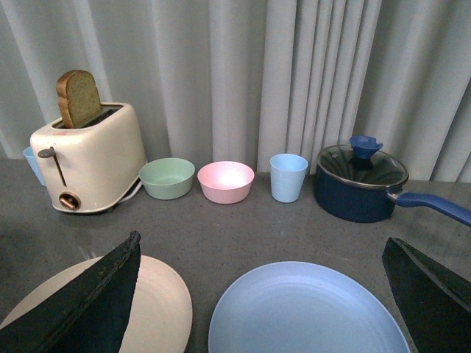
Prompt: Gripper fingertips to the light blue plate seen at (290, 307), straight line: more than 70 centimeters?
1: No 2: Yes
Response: 1

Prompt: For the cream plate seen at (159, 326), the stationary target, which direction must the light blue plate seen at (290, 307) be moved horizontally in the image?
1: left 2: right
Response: 1

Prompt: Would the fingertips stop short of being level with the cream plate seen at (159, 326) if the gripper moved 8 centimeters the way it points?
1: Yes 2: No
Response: 1

